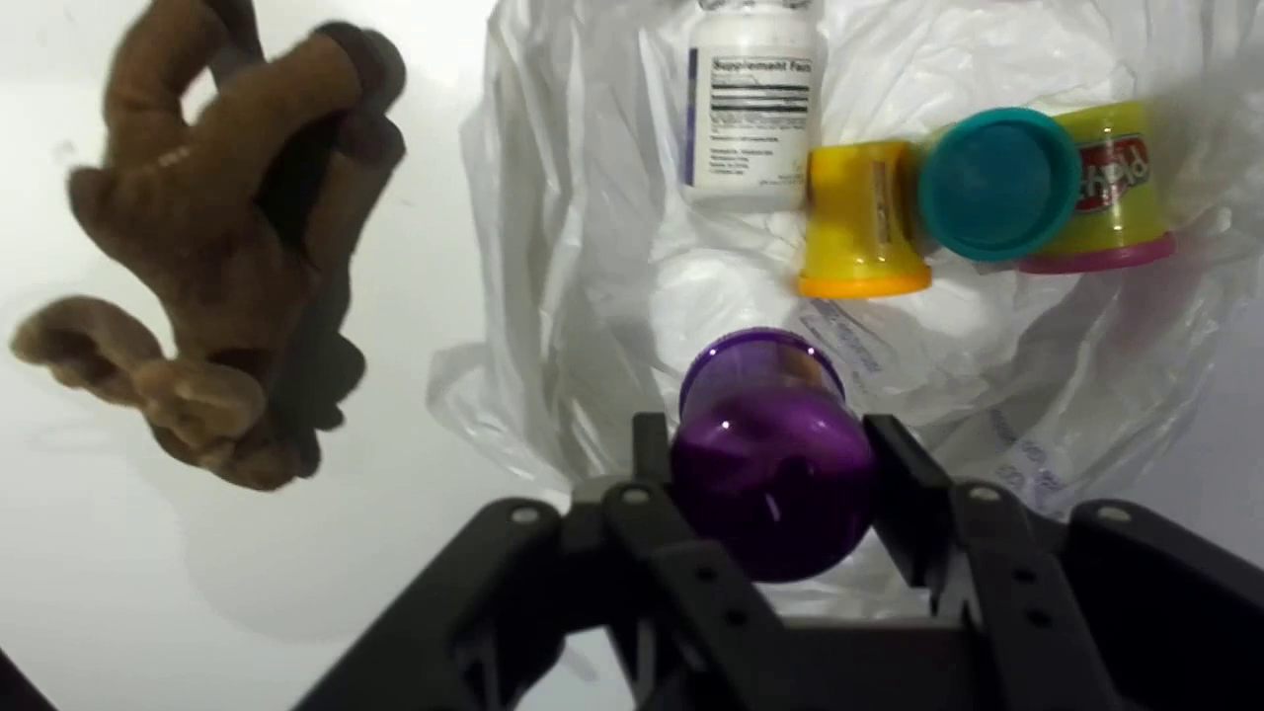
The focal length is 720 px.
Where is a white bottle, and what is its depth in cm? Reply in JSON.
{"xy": [756, 40], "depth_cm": 24.5}
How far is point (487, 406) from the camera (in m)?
0.238
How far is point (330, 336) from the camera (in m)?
0.357
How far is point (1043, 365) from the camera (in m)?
0.301
